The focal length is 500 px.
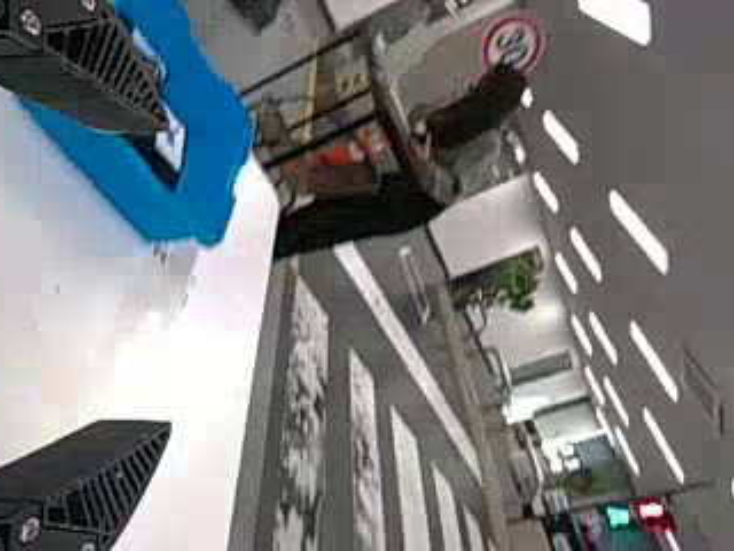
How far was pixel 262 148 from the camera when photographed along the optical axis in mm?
2051

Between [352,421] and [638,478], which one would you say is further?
[638,478]

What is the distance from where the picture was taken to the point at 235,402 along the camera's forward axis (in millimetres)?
568

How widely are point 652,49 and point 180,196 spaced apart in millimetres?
3850

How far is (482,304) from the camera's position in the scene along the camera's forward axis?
25.756 feet

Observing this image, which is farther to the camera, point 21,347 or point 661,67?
point 661,67

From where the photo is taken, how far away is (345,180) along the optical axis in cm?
220.7

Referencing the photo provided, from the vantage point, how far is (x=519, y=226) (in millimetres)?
7580

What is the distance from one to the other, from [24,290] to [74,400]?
0.09 meters

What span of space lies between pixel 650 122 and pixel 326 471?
3.49 metres

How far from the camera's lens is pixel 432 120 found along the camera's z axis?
2.15 metres

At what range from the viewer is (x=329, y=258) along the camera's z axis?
3740 millimetres

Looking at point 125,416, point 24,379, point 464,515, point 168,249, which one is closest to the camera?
point 24,379

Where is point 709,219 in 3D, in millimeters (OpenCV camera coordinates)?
(2453, -404, 3621)

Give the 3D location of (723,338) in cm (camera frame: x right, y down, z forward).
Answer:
(289.3, 51.2, 411.1)

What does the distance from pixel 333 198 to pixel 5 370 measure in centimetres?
195.9

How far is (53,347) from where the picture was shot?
365 mm

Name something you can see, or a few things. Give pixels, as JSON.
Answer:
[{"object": "black package", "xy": [159, 161]}, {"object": "blue bin", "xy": [202, 216]}]
